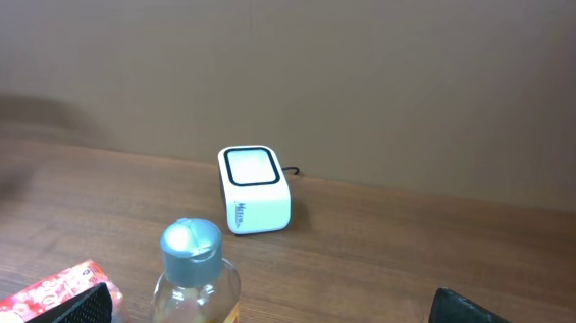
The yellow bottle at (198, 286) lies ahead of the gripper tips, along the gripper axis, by six centimetres.
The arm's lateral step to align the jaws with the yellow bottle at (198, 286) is four centimetres left.
